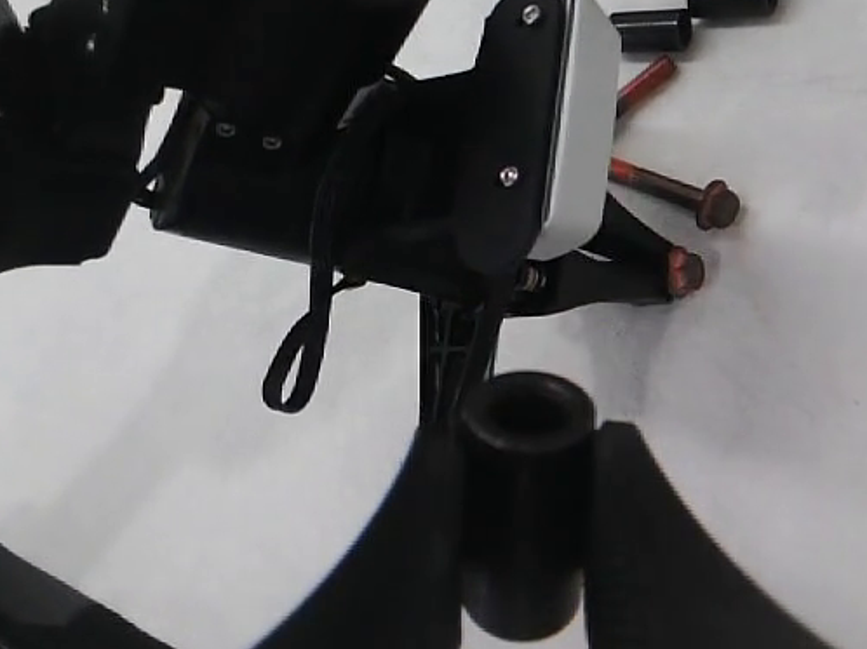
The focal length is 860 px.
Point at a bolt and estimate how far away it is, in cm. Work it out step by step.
Position in the image: (716, 206)
Edges: (632, 189), (740, 211)
Size in pixels = √((740 − 632)² + (211 − 189)²) = 110 px
Real size ≈ 4.6 cm
Distance = focal length × real size ÷ size in pixels = 860 × 4.6 ÷ 110 = 36.0 cm
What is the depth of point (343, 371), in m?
0.423
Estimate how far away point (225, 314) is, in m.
0.477
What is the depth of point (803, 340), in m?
0.319
